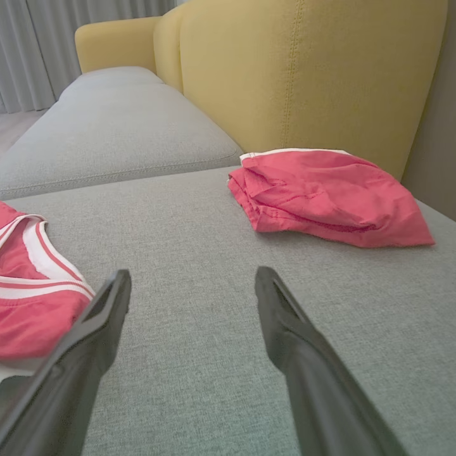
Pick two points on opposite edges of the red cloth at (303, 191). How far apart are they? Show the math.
Actual size ≈ 18.6 cm
Opposite edges: (228, 180), (419, 209)
Size in pixels = sqrt((419 - 228)^2 + (209 - 180)^2) = 193 px
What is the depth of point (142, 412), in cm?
16.7
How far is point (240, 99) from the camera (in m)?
0.70
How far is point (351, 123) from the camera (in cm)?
55.6
